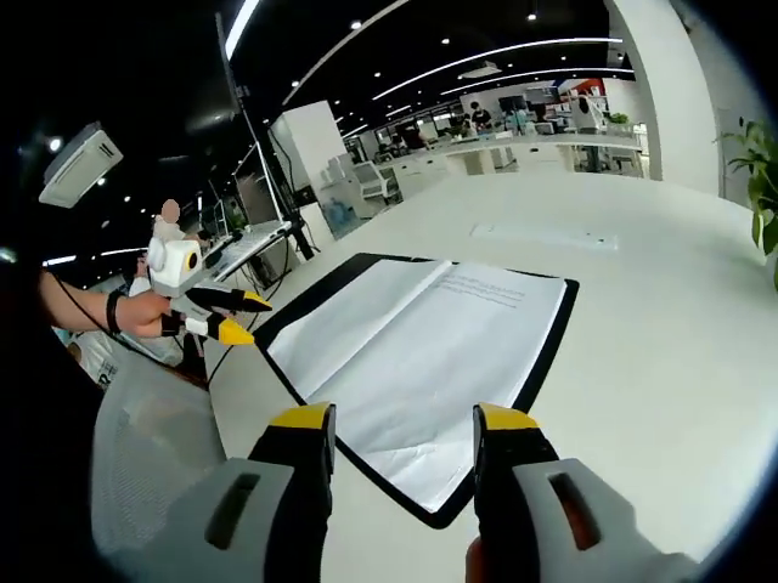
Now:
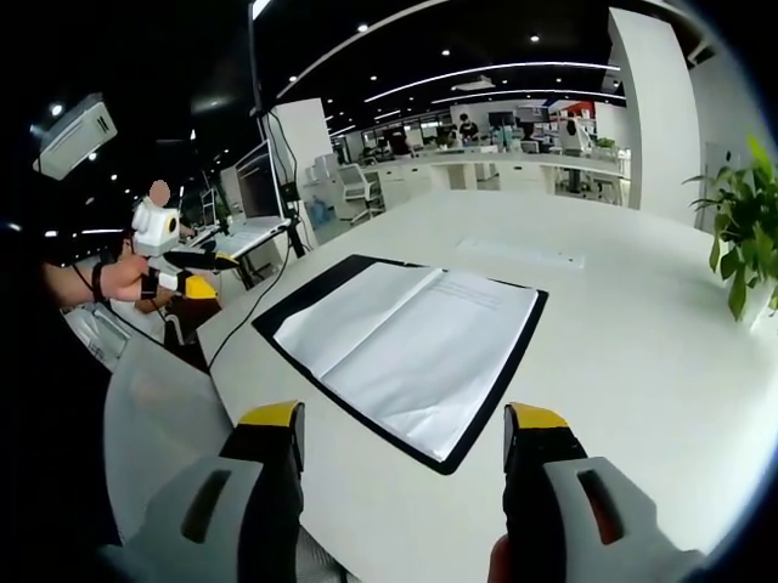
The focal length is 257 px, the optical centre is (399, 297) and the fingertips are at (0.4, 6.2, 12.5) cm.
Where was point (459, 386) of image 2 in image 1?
[462, 416]
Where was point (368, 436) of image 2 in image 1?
[353, 473]
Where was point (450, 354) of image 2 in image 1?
[457, 368]
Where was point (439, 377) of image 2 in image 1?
[443, 398]
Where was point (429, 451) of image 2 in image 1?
[420, 499]
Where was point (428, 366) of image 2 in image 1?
[432, 384]
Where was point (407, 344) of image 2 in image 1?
[406, 357]
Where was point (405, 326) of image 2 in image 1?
[406, 333]
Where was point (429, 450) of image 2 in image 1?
[420, 498]
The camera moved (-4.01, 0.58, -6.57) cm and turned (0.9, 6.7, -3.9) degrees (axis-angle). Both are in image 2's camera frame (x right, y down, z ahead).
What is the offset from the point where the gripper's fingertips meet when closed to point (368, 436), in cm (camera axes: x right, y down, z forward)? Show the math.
Match in image 1: (353, 473)
Lens distortion: too large to triangulate
Depth: about 23.9 cm
Right of the camera: about -3.2 cm
Down from the camera: about 14.6 cm
From the fingertips = (right, down, depth) - fingertips = (-3.2, 14.6, 23.9) - (0.4, 6.2, 12.5) = (-3.6, 8.4, 11.4) cm
Would the fingertips close on that exact spot? no
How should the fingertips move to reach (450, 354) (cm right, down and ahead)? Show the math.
Match in image 1: (457, 368)
Lens distortion: small
Without the rotation = (457, 368) rotated by (-0.9, -6.7, 3.9) degrees = (421, 374)
Parallax in x = 421 - 450 = -29 px
Pixels from centre = 421 - 399 = 22 px
Depth = (focal length * move right - pixels from centre * move ahead) / parallax = (257 * (-4.01) - 22 * (-6.57)) / (-29) = (-1030.57 - (-144.54)) / (-29) = -886.03 / (-29) = 30.6 cm
Right of the camera: about 6.3 cm
Down from the camera: about 7.0 cm
From the fingertips = (right, down, depth) - fingertips = (6.3, 7.0, 30.6) - (0.4, 6.2, 12.5) = (5.9, 0.8, 18.1) cm
Would the fingertips close on that exact spot? no
